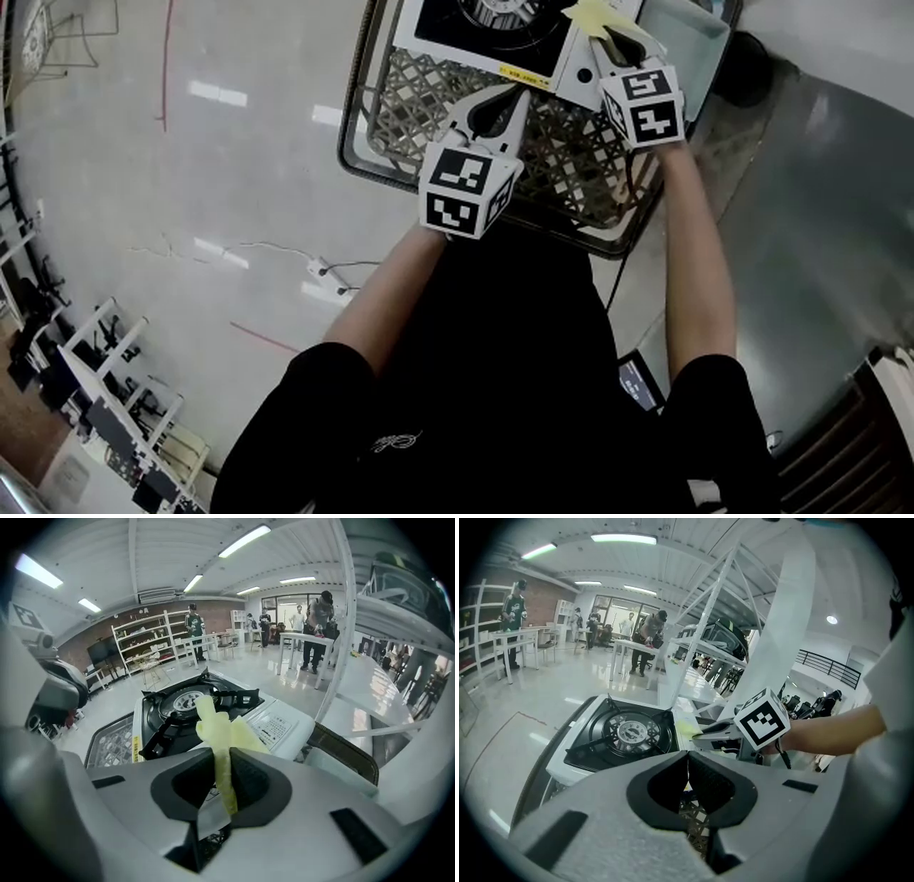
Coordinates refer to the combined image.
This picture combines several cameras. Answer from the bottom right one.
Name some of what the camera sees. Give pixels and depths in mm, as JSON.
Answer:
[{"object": "stove", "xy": [625, 731], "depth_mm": 223}]

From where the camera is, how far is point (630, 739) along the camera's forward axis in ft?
0.687

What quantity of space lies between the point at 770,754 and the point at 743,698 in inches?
25.27

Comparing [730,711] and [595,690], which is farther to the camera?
[595,690]

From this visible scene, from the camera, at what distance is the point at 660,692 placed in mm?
1756

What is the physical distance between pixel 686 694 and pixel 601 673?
208.4 cm

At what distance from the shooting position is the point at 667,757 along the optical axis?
9.1cm

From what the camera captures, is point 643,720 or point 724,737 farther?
point 643,720

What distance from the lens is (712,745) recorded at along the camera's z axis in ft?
0.660

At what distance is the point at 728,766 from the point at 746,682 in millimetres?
810

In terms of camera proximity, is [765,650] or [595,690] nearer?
[765,650]

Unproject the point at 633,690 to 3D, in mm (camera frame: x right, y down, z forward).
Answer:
(-933, -124, 1797)

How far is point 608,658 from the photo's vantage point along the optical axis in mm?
2748

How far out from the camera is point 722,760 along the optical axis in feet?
0.270

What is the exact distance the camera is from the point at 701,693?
3.397 feet

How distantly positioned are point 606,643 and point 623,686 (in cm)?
378.6

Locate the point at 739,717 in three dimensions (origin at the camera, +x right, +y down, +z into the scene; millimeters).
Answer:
(82, 30, 152)

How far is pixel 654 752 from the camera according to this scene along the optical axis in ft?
0.656
